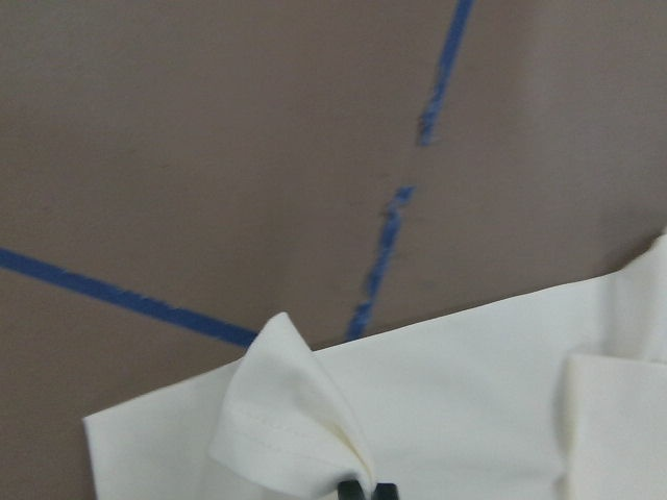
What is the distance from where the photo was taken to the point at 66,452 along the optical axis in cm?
25.2

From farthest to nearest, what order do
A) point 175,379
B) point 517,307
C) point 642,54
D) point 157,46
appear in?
point 642,54 → point 157,46 → point 517,307 → point 175,379

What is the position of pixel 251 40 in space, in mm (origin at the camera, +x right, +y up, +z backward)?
(-55, 142, -324)

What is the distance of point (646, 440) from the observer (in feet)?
0.882

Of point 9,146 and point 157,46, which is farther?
point 157,46

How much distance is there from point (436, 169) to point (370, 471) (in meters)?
0.198

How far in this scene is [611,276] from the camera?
294mm

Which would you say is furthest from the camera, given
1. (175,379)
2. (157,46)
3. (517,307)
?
(157,46)

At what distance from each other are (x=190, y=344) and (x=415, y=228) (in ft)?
0.484

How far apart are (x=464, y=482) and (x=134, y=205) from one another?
0.799 feet

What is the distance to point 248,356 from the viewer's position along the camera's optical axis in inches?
7.96

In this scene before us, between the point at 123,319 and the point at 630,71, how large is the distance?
0.368m

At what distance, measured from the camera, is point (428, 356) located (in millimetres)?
275

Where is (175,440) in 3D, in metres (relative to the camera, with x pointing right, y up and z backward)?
(-0.084, -0.099, -0.256)

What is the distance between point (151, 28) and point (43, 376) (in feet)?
0.747

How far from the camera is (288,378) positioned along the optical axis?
0.188 meters

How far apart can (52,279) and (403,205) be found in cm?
20.9

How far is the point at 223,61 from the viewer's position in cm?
31.9

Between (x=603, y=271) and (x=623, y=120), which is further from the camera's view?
(x=623, y=120)

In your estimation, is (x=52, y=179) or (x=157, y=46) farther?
(x=157, y=46)

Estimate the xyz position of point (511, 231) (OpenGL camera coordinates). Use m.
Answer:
(0.109, 0.013, -0.298)

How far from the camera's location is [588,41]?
34.0 centimetres

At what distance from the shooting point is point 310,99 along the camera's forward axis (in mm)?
315
